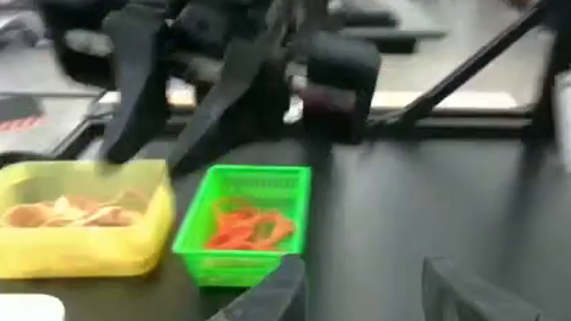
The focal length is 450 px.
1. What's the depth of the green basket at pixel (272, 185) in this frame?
52.7 centimetres
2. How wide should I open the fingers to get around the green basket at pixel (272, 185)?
11.9 centimetres
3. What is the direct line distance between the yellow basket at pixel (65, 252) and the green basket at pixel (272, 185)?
22.2 centimetres
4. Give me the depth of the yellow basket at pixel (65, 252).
42.5 centimetres
